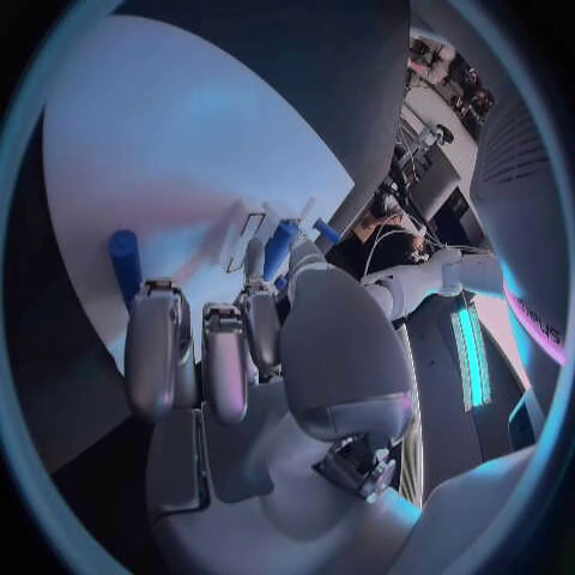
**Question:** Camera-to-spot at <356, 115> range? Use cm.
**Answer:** 13.0 centimeters

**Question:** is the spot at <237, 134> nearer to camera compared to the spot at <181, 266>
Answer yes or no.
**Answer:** yes

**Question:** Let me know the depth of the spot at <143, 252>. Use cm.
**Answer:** 7.4 centimeters

